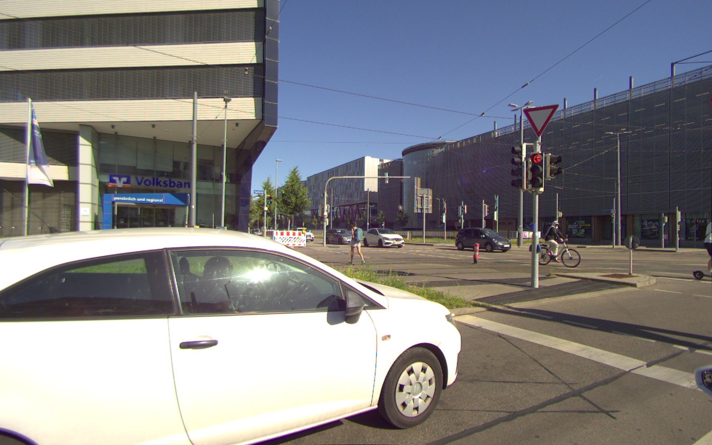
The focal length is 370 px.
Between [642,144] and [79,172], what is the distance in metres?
69.9

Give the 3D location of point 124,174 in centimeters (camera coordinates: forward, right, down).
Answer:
(2950, -1896, -397)

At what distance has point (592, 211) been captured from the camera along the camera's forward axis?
62171mm

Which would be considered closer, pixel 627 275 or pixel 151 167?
pixel 627 275

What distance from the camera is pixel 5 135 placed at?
89.0ft

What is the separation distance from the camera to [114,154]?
96.2 feet

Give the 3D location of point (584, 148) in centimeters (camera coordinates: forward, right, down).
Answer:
(6289, 3895, -1272)

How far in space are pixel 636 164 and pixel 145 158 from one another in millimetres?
65833

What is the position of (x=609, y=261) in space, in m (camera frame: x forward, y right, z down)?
(15.57, 10.70, 1.50)

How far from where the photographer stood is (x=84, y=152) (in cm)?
2674

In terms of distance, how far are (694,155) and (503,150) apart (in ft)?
107

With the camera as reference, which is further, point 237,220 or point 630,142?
point 630,142

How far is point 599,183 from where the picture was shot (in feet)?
199

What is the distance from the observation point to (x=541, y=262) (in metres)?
14.8

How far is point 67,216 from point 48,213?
1.70 m

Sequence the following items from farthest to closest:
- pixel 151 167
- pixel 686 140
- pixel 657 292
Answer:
pixel 686 140, pixel 151 167, pixel 657 292

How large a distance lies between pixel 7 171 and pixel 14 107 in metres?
4.50

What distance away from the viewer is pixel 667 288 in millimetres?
8861

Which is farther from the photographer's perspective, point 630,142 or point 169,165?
point 630,142

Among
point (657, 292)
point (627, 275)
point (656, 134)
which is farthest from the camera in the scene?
point (656, 134)

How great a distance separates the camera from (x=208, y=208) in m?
37.1

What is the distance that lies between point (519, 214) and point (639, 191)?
1434 inches

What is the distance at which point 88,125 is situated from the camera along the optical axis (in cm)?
2683
